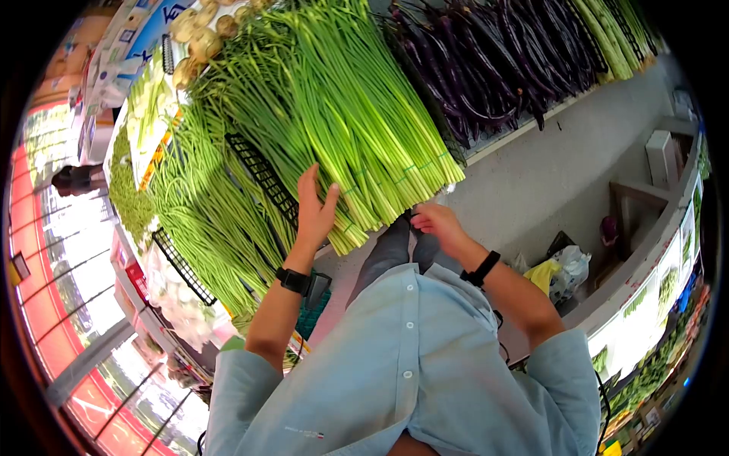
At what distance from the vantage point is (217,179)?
56.7 cm

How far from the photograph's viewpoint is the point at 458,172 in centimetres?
50.3

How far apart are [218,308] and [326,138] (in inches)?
34.94

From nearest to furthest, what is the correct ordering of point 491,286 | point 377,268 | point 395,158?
point 491,286, point 395,158, point 377,268

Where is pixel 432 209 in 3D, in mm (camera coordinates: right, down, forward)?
(142, -47, 465)

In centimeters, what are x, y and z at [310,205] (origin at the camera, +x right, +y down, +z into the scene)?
(-9.4, -4.8, 41.2)

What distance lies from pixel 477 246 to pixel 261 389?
1.398 feet

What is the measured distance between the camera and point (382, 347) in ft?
0.927

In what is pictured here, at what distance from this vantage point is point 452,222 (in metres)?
0.438

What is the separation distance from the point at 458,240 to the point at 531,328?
215 mm

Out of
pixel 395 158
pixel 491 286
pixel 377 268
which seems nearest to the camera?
pixel 491 286

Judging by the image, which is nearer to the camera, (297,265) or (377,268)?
(297,265)

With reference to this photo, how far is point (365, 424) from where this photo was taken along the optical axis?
0.176 metres

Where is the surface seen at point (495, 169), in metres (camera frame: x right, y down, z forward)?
(0.778, -0.368, 1.182)

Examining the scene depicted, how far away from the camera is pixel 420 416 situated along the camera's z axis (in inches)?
6.61

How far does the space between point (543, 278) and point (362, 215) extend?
40.26 inches

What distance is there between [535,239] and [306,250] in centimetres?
142.8

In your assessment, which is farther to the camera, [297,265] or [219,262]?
[219,262]

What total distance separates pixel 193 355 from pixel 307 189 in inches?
78.04

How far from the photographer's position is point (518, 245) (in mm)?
1247

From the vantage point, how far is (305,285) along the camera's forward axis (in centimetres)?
42.1

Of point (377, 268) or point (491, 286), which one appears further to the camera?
point (377, 268)

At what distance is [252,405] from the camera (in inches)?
7.69
